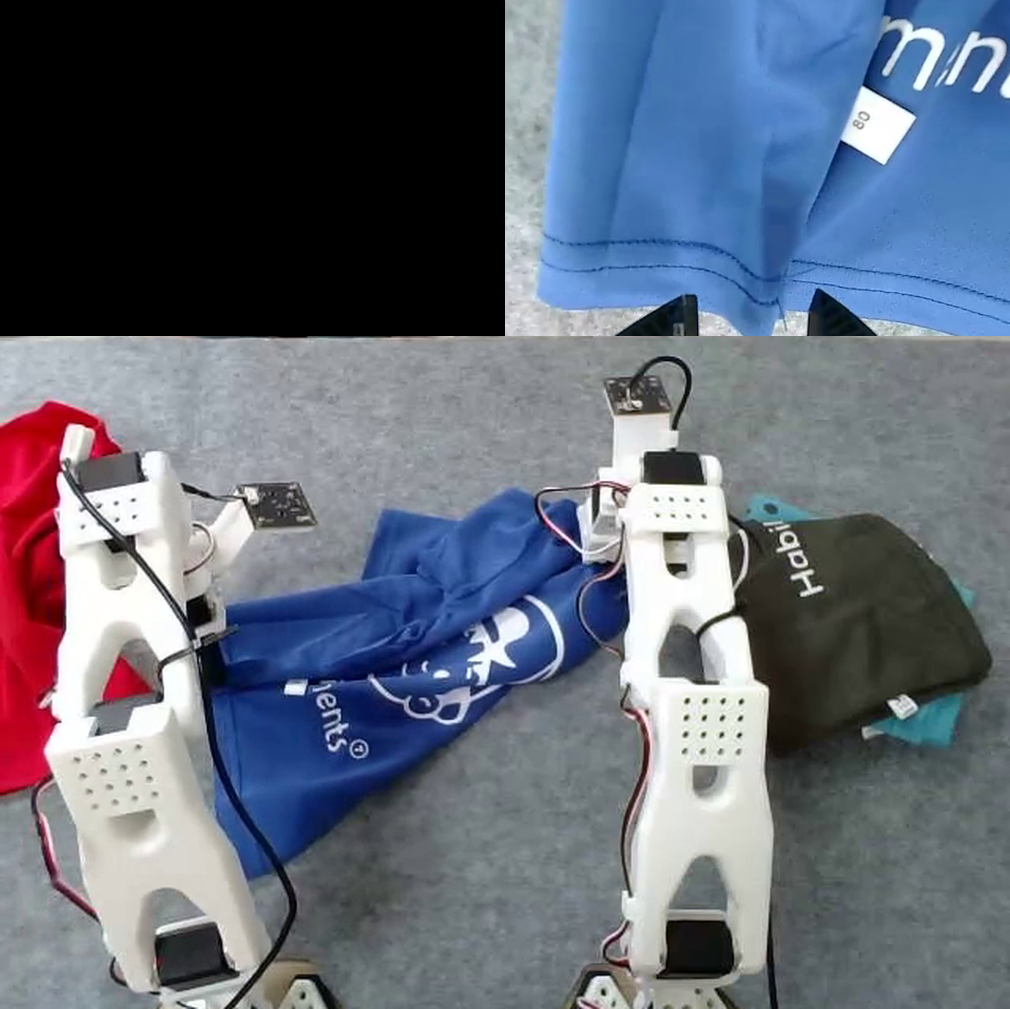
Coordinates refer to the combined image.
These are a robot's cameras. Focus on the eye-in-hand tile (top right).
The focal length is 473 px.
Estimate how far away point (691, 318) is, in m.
0.122
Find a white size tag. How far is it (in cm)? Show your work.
Position in the image: (879, 126)
Edges: (860, 152), (889, 101)
Span in pixels = sqrt((889 - 860)**2 + (152 - 101)**2) = 59 px
Actual span ~ 1.6 cm
Depth = focal length * actual span / span in pixels = 473 * 1.6 / 59 = 12.8 cm
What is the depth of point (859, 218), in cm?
15.5
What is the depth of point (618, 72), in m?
0.124
